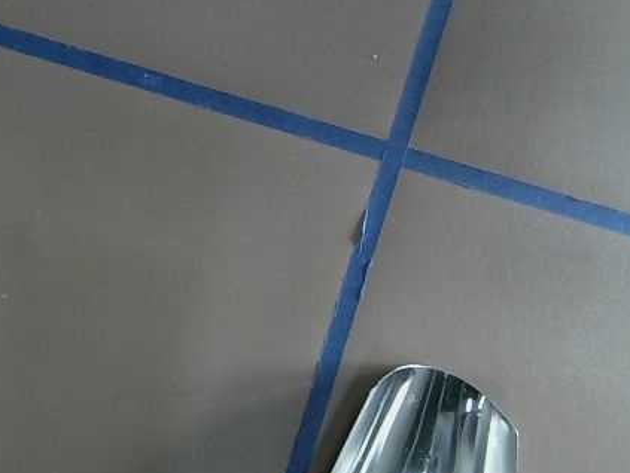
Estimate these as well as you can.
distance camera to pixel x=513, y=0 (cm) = 33.5
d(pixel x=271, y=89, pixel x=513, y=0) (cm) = 12.3
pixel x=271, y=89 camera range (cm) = 32.6
